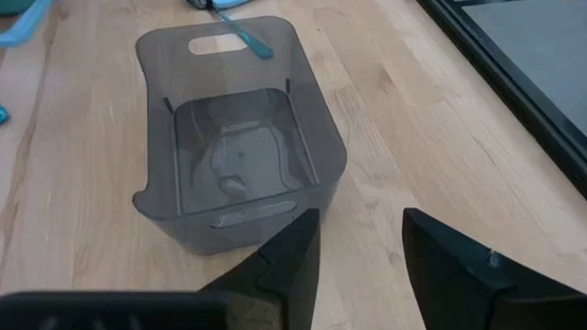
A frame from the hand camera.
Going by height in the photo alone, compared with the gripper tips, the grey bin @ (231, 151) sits higher.
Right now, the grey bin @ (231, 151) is 24.5 cm from the gripper tips.
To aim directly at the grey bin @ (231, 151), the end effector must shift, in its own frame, down.
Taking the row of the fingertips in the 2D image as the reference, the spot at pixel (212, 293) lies below it.
